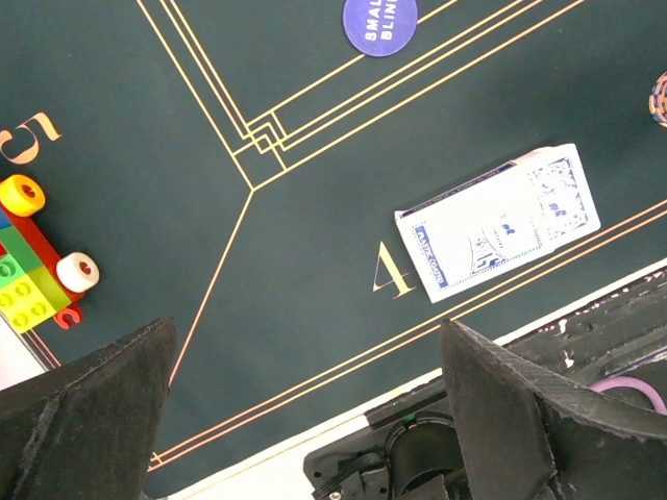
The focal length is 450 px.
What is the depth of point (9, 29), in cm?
29.2
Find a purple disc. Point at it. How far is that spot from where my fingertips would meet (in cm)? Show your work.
Where the fingertips would meet: at (306, 327), depth ≈ 14.8 cm
Purple disc: at (380, 39), depth ≈ 28.7 cm
Forward = object depth - fingertip depth = 28.7 - 14.8 = 13.9 cm
Right of the fingertips ≈ 4.0 cm
Down from the fingertips ≈ -16.2 cm
Total distance = √(forward² + right² + down²) = √(13.9² + 4.0² + (-16.2)²) = 21.7 cm
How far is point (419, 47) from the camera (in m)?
0.291
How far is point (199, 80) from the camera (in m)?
0.299
